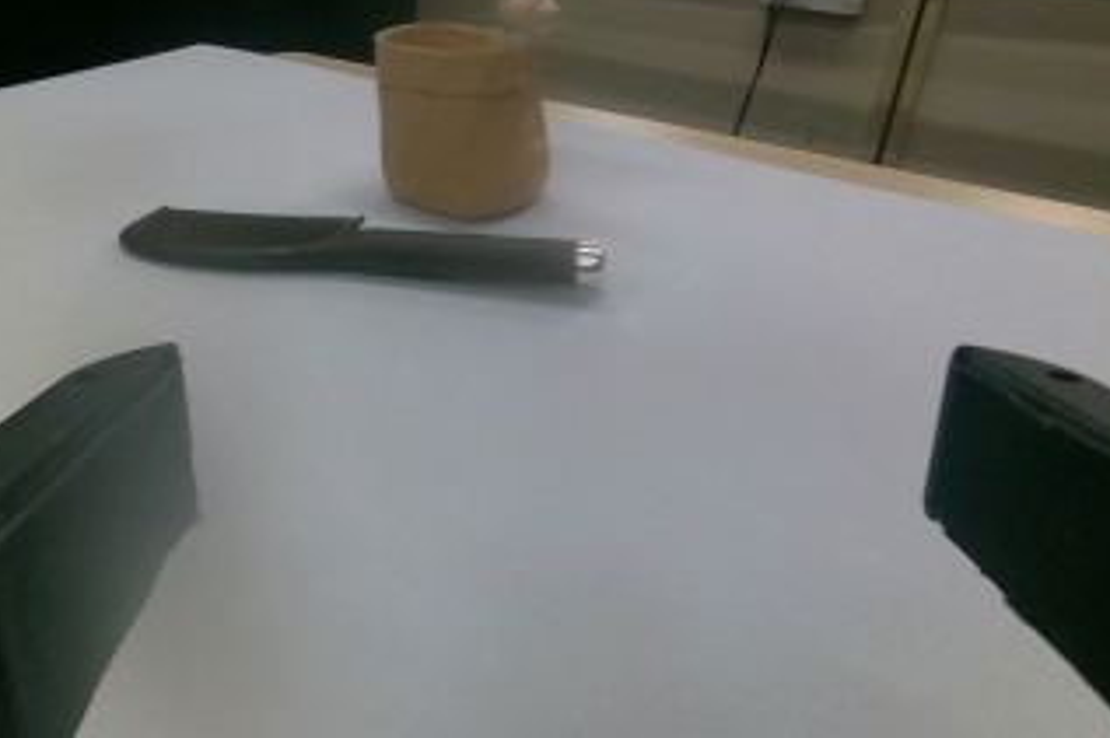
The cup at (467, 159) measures 2.9in across.
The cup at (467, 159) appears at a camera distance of 13.6in.
